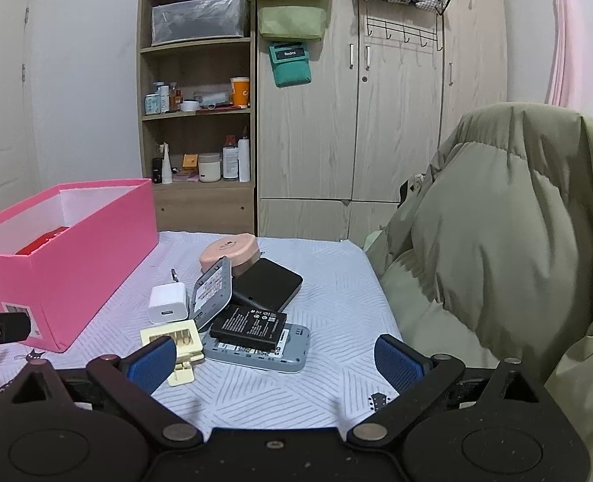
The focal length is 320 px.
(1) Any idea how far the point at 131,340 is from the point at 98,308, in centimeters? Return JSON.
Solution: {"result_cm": 7.8}
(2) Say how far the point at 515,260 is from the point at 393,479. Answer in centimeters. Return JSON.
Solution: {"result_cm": 26.7}
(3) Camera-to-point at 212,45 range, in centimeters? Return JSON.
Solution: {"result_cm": 108.5}
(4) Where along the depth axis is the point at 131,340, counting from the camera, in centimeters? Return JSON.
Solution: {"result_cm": 28.4}
